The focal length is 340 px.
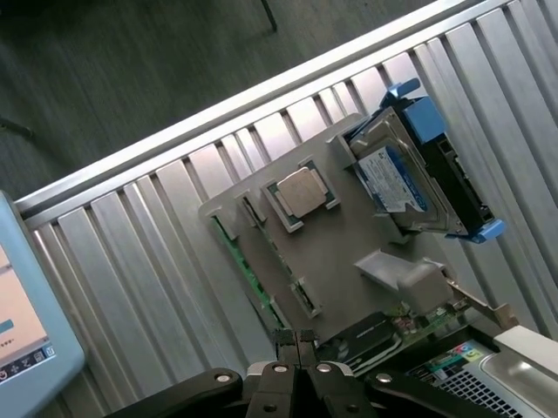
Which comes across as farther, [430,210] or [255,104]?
[255,104]

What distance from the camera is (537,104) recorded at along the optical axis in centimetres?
38.8

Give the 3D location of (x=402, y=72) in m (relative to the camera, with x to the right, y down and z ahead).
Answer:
(0.139, -0.158, 0.383)

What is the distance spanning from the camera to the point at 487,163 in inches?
15.16

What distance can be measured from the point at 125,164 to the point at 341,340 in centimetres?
29.3

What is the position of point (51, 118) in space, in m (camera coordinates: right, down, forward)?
(-0.796, -0.332, 1.193)

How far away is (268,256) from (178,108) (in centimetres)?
100.5

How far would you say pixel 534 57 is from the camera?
0.388 meters

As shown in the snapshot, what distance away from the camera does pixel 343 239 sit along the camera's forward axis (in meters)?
0.373

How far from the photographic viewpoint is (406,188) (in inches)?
10.68

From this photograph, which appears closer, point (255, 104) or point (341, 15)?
point (255, 104)

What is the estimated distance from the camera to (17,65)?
119.8 centimetres

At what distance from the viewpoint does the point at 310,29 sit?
125.0cm

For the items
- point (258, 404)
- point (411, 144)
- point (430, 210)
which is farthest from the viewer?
point (430, 210)

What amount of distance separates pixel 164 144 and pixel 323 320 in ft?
0.845

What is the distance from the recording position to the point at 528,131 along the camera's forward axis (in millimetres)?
388

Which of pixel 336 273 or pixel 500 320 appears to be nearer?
pixel 500 320

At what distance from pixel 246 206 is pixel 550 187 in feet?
1.144

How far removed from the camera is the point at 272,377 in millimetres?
105

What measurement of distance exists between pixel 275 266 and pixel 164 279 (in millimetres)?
122

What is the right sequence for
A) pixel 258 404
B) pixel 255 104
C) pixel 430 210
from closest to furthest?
pixel 258 404 → pixel 430 210 → pixel 255 104

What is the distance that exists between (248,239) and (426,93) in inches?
10.20

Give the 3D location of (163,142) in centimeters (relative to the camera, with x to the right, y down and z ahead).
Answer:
(-12.5, -7.7, 37.4)
